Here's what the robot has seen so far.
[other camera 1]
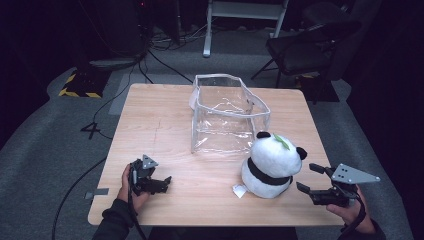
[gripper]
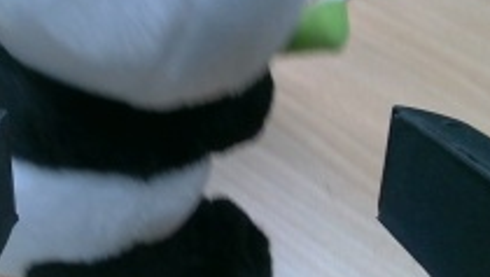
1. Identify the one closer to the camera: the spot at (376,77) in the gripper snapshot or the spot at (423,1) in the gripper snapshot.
the spot at (376,77) in the gripper snapshot
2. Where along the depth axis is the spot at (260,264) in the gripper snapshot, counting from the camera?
19.2 centimetres
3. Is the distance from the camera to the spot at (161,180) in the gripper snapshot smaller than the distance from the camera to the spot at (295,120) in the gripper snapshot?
yes
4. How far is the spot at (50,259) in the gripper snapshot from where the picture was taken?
15.4 centimetres
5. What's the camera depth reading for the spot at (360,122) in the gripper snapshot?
29.5 centimetres
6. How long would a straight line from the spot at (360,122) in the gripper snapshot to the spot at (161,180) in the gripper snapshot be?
17.4 centimetres
